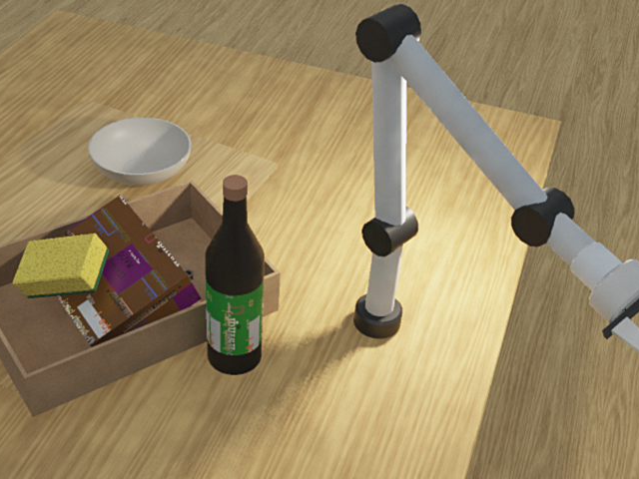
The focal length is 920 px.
Determine the distance from the bottle at (235, 286) to the bowl at (140, 151). approx. 1.9 feet
Camera-to-point at (319, 344) range? approx. 4.3 feet
From this vantage point, how far off is the bowl at (140, 151)? approx. 5.4 feet
What's the camera's distance to the bottle at (235, 286)? approx. 3.8 feet
Tell which is farther away: the point at (380, 230) or the point at (92, 46). the point at (92, 46)
